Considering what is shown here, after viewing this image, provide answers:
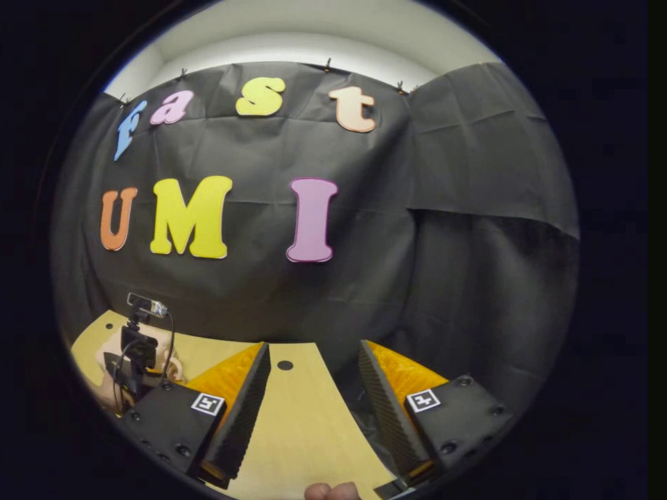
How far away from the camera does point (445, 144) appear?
792 millimetres

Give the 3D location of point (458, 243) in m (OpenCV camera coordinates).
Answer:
(0.476, -0.040, 0.777)

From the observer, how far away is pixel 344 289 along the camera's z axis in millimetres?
864

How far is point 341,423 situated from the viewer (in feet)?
1.352

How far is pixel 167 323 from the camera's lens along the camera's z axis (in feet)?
2.268

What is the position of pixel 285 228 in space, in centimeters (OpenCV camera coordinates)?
(-15.6, -8.6, 74.6)

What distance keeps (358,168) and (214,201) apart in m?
0.540

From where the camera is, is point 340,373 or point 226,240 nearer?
point 226,240

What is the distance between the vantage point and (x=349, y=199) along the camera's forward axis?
825 mm

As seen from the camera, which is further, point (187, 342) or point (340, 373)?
point (340, 373)

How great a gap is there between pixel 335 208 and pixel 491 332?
0.744 metres

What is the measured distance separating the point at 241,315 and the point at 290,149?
71.8cm

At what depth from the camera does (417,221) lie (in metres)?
0.966

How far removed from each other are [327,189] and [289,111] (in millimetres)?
421

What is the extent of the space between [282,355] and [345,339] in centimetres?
27.8

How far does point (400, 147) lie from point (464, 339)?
0.951m

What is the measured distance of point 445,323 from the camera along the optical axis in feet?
2.550

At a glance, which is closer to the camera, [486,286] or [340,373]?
[486,286]

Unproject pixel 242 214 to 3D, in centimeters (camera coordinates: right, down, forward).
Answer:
(-30.4, -14.1, 72.0)

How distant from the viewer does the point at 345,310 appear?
870 millimetres

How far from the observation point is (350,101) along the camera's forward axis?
31.97 inches
